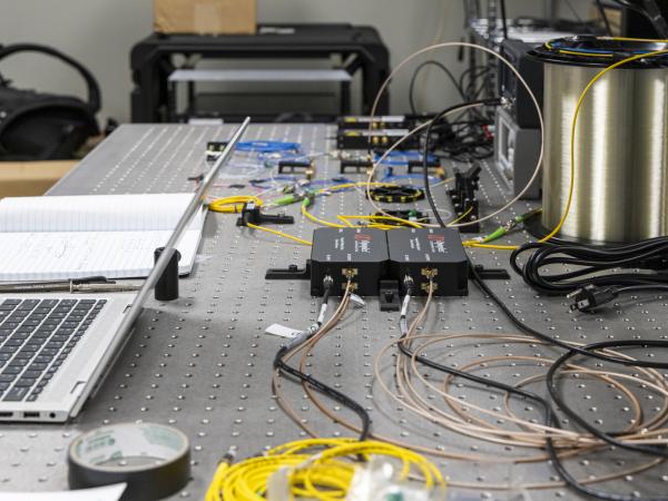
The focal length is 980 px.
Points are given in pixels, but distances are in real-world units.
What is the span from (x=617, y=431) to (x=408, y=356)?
0.84 ft

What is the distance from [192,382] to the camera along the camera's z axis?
1.02m

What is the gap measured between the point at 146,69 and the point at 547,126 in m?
2.02

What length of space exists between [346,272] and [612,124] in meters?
0.44

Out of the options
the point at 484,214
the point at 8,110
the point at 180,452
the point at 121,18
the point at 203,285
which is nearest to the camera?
the point at 180,452

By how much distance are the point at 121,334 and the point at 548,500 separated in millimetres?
444

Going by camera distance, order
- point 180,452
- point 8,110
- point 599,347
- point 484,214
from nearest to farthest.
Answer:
point 180,452, point 599,347, point 484,214, point 8,110

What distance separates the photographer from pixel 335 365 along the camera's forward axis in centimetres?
105

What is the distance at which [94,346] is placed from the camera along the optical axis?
3.44ft

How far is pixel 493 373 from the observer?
103cm

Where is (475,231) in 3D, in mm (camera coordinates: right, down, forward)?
(225, -31, 1559)

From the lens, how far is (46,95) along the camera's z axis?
3.34 m

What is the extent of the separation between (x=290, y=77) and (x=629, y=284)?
6.87 ft

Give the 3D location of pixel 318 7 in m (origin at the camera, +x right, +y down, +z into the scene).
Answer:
(-0.06, -1.05, 4.22)

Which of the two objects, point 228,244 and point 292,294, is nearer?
point 292,294

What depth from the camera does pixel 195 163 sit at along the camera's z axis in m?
2.05

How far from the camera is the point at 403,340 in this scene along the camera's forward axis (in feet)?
3.64

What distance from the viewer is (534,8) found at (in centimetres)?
417

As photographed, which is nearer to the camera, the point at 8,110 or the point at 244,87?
the point at 8,110

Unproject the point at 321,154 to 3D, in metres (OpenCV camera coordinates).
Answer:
(-0.03, -0.21, 2.13)

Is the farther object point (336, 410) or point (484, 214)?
point (484, 214)

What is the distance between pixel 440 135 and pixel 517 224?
65 cm

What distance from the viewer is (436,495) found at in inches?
28.3
